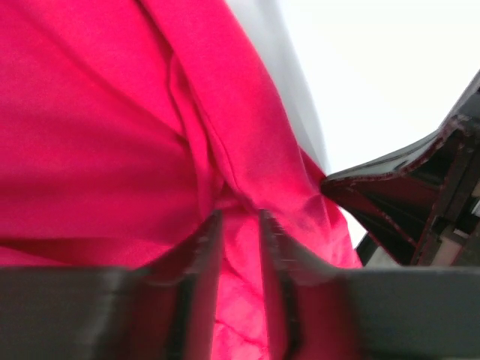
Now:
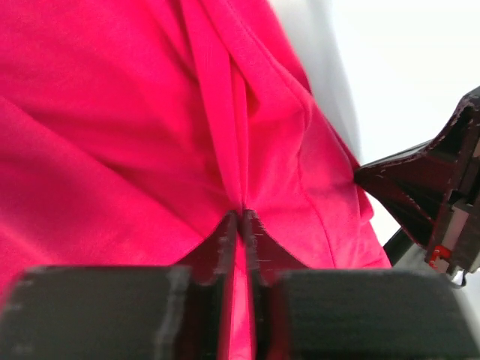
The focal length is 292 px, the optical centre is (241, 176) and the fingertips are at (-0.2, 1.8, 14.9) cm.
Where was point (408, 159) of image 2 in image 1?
[382, 177]
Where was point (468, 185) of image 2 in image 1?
[456, 212]
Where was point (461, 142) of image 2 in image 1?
[448, 168]
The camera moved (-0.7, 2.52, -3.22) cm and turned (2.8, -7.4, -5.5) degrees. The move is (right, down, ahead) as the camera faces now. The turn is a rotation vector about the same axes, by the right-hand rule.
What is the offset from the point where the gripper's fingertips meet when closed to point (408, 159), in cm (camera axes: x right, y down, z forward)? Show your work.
Match in image 1: (382, 177)
Lens distortion: small
Without the rotation = (382, 177) rotated by (-2.8, 7.4, 5.5) degrees = (431, 208)
Disparity in y = 208 - 159 = 49 px
Pixels from centre = 208 - 176 = 32 px
Depth = (focal length * move down - pixels from centre * move ahead) / disparity = (292 * 2.52 - 32 * (-3.22)) / 49 = (735.84 - (-103.04)) / 49 = 838.88 / 49 = 17.1 cm
Right of the camera = (x - centre x) * depth / focal length = (408 - 241) * 17.1 / 292 = 9.8 cm
Down from the camera = (y - centre y) * depth / focal length = (159 - 176) * 17.1 / 292 = -1.0 cm
From the fingertips = (right, down, depth) - fingertips = (9.8, -1.0, 17.1) - (-0.2, 1.8, 14.9) = (10.0, -2.8, 2.2) cm
Between the fingers? no
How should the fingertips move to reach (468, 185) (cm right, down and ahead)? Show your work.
Match in image 1: (456, 212)
Lens distortion: small
Without the rotation = (456, 212) rotated by (-2.8, 7.4, 5.5) degrees = (517, 257)
Disparity in y = 257 - 185 = 72 px
Pixels from centre = 257 - 176 = 81 px
Depth = (focal length * move down - pixels from centre * move ahead) / disparity = (292 * 2.52 - 81 * (-3.22)) / 72 = (735.84 - (-260.82)) / 72 = 996.66 / 72 = 13.8 cm
Right of the camera ~ 10.9 cm
Down from the camera ~ 0.5 cm
From the fingertips = (right, down, depth) - fingertips = (10.9, 0.5, 13.8) - (-0.2, 1.8, 14.9) = (11.1, -1.3, -1.1) cm
Between the fingers? no
